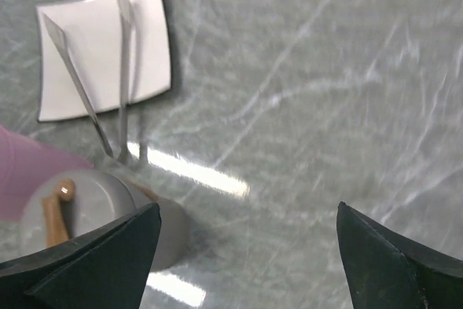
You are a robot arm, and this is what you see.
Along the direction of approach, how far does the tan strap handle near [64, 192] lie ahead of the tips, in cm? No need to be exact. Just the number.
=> 8
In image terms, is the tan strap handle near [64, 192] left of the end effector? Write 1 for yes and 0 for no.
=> 1
